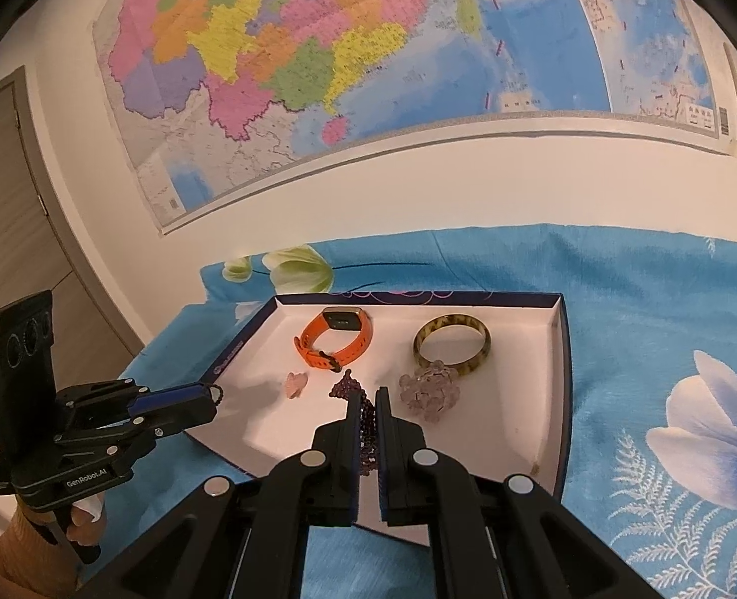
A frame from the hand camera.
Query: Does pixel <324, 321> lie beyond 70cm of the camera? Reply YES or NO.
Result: NO
